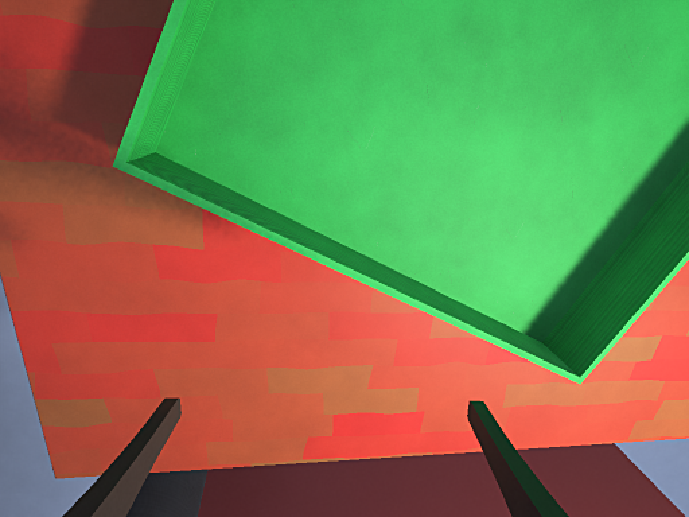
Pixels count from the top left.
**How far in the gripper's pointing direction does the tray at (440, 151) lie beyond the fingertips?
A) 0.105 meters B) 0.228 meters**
A

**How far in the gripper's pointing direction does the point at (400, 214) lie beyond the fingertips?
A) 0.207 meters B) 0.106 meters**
B

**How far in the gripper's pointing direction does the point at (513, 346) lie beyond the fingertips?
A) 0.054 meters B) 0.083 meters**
B

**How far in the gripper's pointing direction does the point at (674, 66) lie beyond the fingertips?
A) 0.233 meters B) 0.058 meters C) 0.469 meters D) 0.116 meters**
D

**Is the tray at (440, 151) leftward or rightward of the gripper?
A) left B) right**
B

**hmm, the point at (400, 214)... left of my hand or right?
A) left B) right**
B

